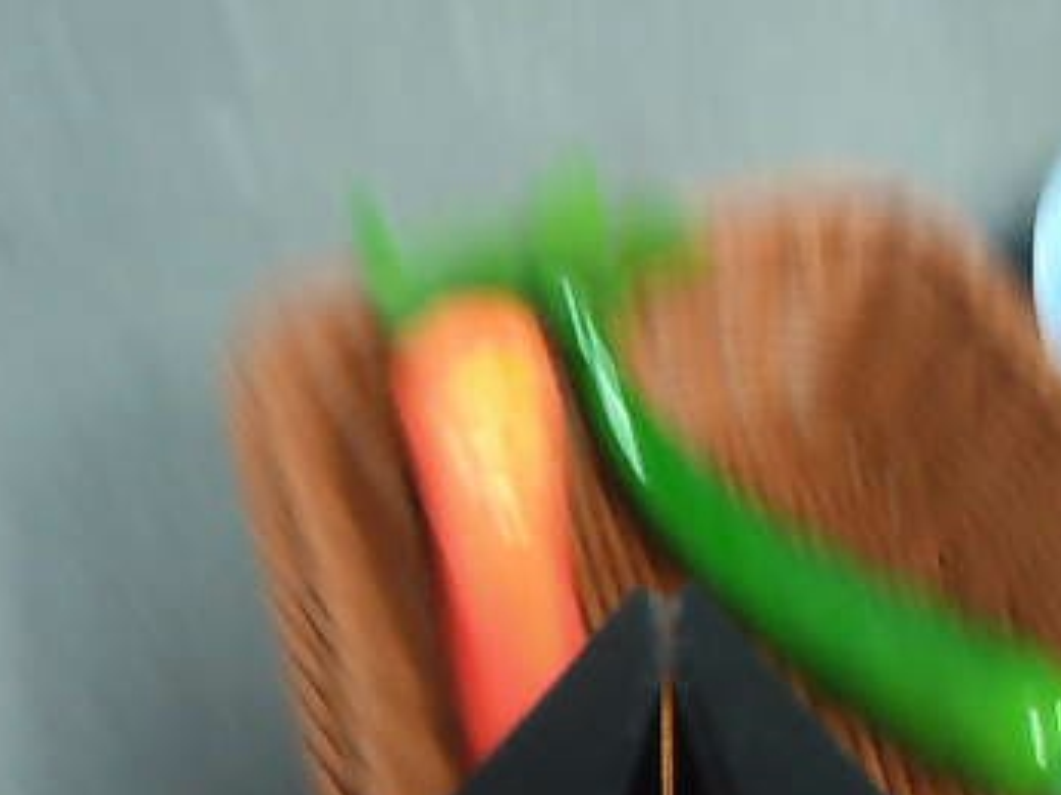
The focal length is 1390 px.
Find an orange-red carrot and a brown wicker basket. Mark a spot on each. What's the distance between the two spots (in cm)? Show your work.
Orange-red carrot: pixel (478, 395), depth ~ 31.1 cm
Brown wicker basket: pixel (851, 359), depth ~ 39.2 cm
Gap in the image plane ~ 9.4 cm
Depth gap = 39.2 - 31.1 = 8.1 cm
Distance = sqrt(gap in the image plane**2 + depth gap**2) = sqrt(9.4**2 + 8.1**2) = 12.4 cm
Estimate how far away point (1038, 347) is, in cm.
34.5
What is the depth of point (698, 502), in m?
0.33
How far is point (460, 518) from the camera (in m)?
0.30
